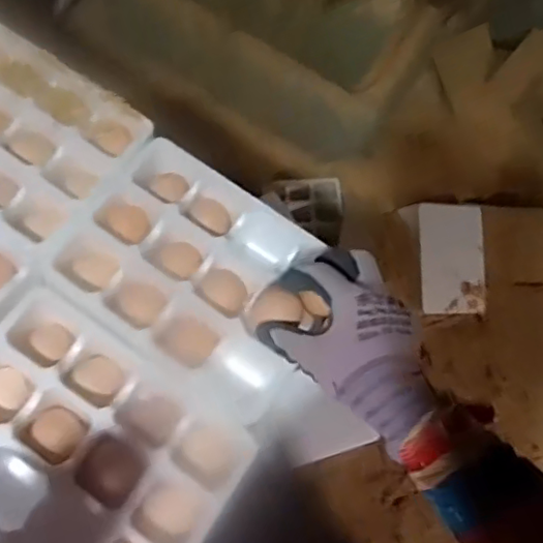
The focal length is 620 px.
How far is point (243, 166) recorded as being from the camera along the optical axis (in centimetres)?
152.3

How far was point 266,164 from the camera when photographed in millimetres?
1515

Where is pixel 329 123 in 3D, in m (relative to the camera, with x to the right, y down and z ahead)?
(0.119, -0.329, 1.422)

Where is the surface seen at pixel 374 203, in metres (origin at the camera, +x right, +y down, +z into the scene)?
(0.222, -0.152, 1.443)

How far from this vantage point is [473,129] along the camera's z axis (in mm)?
1775

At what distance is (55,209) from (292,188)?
2.993 ft

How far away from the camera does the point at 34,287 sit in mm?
524

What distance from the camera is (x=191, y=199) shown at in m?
0.609

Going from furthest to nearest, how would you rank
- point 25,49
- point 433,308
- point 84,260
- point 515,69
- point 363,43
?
point 515,69
point 433,308
point 363,43
point 25,49
point 84,260

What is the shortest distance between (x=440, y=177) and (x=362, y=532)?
0.804 metres

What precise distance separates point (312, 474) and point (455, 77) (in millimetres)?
1099

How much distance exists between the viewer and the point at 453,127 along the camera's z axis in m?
1.771

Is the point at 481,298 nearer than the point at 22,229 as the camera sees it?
No

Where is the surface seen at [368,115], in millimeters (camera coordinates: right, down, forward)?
(198, -334, 1383)

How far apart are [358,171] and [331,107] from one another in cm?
15.6

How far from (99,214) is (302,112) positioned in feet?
3.099

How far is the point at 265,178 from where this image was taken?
60.08 inches

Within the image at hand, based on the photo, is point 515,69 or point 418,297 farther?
point 515,69

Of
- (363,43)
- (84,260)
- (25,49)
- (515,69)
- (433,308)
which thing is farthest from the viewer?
(515,69)

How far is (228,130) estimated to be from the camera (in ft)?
4.885

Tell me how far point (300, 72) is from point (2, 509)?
113.2cm

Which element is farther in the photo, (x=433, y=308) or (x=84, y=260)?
(x=433, y=308)

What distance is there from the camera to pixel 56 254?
21.36 inches
